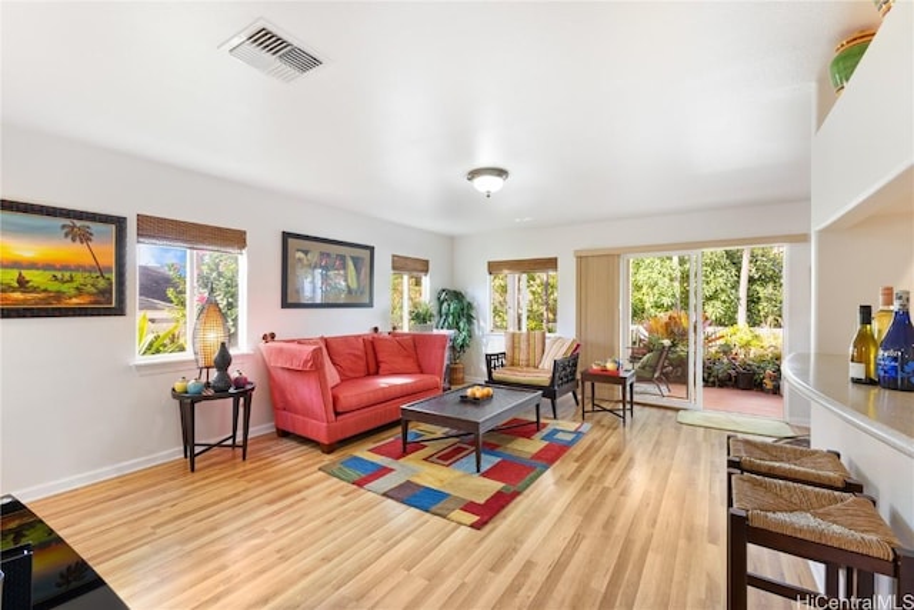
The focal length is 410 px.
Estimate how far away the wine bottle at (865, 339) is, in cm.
129.0
